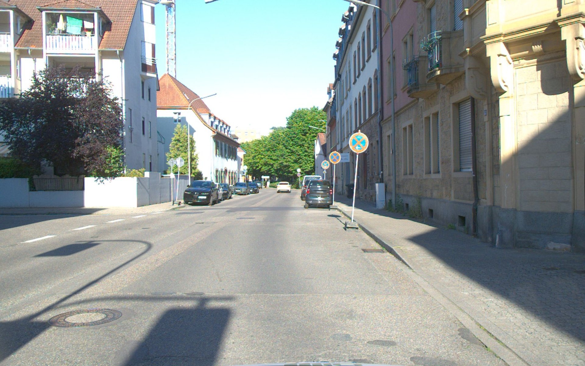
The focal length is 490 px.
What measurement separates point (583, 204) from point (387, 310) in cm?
508

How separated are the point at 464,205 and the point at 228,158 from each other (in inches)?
2235

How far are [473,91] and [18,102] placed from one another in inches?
986

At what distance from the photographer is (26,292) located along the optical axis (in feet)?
26.7

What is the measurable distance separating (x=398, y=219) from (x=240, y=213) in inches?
343

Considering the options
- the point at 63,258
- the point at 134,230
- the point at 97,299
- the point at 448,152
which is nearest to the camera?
the point at 97,299

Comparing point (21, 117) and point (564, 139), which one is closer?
point (564, 139)

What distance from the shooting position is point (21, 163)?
2595 cm

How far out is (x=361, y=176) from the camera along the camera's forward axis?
33.9m

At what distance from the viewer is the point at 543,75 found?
9.62m

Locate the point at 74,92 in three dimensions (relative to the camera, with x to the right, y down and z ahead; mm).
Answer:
(-12322, -4613, 27210)

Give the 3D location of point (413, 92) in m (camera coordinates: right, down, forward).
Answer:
(3.67, -2.62, 15.48)

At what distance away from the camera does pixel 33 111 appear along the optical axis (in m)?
26.2

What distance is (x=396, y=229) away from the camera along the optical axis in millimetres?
14561

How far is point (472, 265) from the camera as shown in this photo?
8929 millimetres

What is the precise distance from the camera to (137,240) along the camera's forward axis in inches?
558

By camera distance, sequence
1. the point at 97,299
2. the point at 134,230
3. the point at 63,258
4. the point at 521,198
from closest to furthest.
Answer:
the point at 97,299 < the point at 521,198 < the point at 63,258 < the point at 134,230

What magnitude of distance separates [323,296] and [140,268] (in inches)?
171

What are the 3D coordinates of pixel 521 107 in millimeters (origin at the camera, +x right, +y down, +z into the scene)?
(4546, -1404, 9962)

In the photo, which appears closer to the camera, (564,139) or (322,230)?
(564,139)

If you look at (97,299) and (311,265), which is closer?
(97,299)

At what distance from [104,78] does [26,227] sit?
15.3 metres

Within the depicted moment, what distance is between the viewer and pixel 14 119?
1059 inches
